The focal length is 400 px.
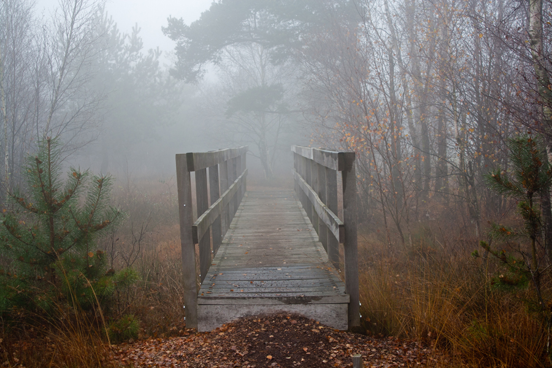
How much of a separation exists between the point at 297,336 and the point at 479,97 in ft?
18.1

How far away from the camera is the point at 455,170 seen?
8.23 metres

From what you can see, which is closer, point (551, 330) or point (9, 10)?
point (551, 330)

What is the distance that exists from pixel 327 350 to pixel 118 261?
4.48 meters

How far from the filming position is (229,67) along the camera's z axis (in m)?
25.2

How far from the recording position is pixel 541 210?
167 inches

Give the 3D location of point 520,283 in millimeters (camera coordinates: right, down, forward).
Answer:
(1440, 584, 2342)

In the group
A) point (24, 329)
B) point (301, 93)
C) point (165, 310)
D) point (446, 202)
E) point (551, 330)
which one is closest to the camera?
point (551, 330)

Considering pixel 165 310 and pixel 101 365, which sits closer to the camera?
pixel 101 365

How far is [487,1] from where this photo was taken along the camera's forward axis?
7.51 meters

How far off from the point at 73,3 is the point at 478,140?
918 centimetres

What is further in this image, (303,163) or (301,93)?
(301,93)

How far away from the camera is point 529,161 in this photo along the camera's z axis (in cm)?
244

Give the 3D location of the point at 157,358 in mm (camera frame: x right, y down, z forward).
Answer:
(-876, 1288, 2934)

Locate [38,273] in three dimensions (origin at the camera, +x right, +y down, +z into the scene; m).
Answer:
(-2.16, 0.81, 3.63)

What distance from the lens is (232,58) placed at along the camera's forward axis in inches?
826

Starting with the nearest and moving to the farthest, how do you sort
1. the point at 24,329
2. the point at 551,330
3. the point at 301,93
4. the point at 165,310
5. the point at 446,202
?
the point at 551,330
the point at 24,329
the point at 165,310
the point at 446,202
the point at 301,93

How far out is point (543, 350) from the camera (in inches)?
97.6

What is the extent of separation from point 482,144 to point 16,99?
9.92 metres

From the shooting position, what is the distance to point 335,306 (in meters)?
3.43

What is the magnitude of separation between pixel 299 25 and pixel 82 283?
1429cm

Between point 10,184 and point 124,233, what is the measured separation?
7.92 ft

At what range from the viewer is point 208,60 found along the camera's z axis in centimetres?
1706
